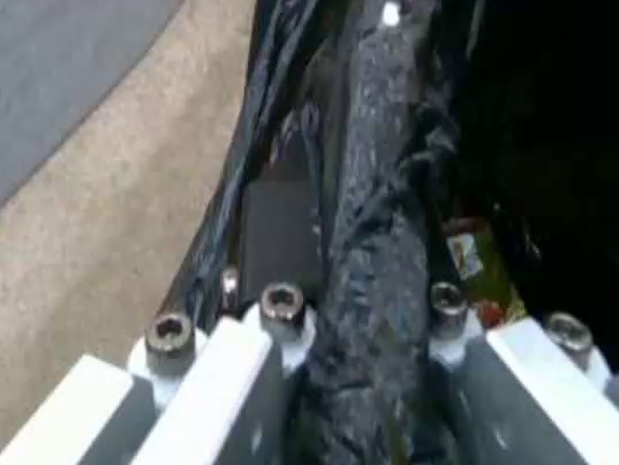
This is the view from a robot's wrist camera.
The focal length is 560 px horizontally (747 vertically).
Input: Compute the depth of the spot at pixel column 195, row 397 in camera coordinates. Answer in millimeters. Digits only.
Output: 80
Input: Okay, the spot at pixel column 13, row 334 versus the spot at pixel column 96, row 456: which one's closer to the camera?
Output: spot at pixel column 96, row 456
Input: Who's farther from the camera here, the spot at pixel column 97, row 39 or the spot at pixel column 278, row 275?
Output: spot at pixel column 97, row 39
